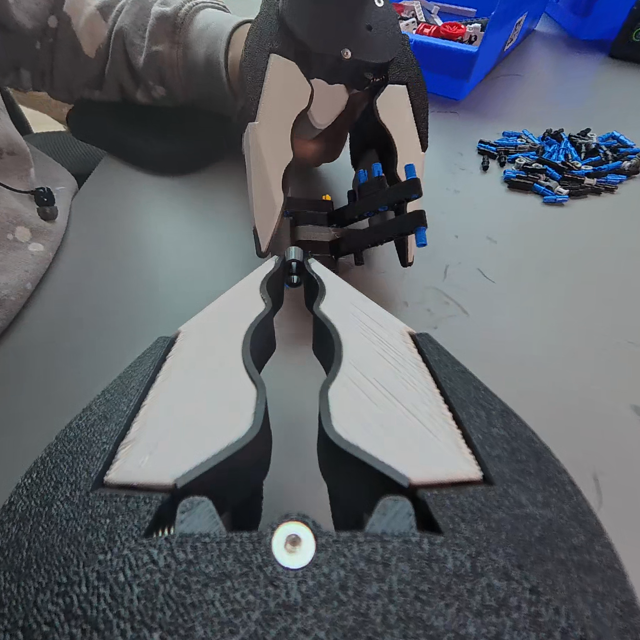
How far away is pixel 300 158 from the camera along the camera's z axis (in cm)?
25.3

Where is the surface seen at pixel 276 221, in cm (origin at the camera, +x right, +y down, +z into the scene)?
(-2.2, -4.8, 18.1)

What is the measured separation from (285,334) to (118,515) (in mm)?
159

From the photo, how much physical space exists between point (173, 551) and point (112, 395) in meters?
0.038

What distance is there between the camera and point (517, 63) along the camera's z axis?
0.445 metres

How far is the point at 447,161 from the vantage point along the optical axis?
32.2 centimetres

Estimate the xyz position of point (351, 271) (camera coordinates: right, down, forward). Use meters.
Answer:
(0.019, -0.032, 0.246)

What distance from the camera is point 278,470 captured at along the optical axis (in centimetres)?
17.3

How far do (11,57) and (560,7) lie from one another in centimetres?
63.2

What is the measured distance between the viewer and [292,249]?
143 mm

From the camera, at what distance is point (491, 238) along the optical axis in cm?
26.7

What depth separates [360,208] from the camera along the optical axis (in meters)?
0.190

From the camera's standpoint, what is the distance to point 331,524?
0.533ft

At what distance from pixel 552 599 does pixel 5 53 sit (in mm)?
431

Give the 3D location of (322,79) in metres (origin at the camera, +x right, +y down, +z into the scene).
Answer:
(0.000, -0.137, 0.210)

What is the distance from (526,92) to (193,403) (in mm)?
477

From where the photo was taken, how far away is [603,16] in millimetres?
463
